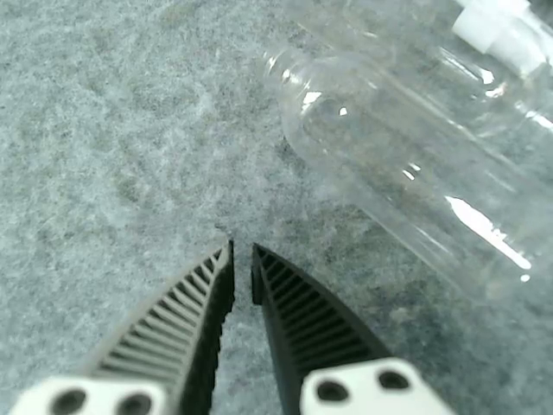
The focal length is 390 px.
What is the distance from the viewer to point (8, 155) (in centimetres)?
17.0

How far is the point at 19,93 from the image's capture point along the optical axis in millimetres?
176

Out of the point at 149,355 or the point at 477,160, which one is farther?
the point at 477,160

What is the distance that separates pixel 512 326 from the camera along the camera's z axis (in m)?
0.131

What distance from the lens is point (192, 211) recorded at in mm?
153

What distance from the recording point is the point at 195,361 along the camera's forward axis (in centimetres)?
8.8

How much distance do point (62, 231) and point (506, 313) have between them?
0.169 meters

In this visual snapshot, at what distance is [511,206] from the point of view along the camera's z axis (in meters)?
0.138

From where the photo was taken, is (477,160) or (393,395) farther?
(477,160)

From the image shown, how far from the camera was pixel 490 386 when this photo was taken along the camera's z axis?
128 mm

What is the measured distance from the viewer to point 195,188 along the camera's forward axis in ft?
0.508

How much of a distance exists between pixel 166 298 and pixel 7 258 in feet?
0.318

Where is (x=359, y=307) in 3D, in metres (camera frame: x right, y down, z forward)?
(0.030, 0.034, 0.138)

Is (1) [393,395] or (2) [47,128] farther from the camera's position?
(2) [47,128]

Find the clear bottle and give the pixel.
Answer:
(389,165)

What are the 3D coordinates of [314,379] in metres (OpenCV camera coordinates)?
(0.007, 0.032, 0.074)

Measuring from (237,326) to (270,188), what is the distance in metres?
0.053

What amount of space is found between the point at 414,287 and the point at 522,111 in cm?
7.6
